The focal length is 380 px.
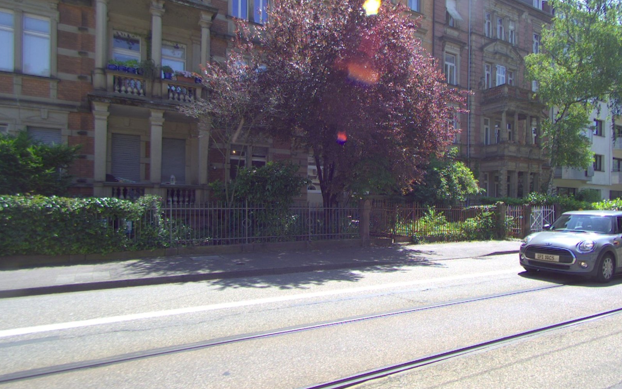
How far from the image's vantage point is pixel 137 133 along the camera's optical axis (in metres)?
15.2

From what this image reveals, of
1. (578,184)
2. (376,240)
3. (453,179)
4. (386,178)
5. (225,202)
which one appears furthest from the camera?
(578,184)

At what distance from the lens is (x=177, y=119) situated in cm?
1518

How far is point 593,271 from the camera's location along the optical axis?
801cm

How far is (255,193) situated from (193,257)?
95.5 inches

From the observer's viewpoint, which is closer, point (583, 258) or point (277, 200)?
point (583, 258)

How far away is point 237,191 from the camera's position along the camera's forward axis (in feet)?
36.0

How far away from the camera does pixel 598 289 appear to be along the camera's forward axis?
6807 millimetres

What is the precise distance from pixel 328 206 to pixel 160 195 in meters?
6.05

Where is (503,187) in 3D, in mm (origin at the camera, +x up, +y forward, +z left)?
(417, 23506, -12045)

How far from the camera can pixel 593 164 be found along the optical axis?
107 ft

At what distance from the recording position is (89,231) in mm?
9188

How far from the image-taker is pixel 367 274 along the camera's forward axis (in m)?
8.30

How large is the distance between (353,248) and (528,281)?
5.61 metres

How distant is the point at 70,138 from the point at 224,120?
6.87 m

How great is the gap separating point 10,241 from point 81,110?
7.22 m

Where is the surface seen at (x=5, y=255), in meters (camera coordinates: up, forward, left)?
(-1.27, 8.43, 6.62)

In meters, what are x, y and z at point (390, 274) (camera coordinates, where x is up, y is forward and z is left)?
(-1.70, 8.33, -1.76)

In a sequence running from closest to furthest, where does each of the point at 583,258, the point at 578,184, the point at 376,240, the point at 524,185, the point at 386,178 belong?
1. the point at 583,258
2. the point at 386,178
3. the point at 376,240
4. the point at 524,185
5. the point at 578,184

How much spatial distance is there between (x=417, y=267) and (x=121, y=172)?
11809 millimetres

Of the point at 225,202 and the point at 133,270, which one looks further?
the point at 225,202

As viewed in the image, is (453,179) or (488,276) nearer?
(488,276)

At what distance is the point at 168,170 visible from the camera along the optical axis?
15.9 metres
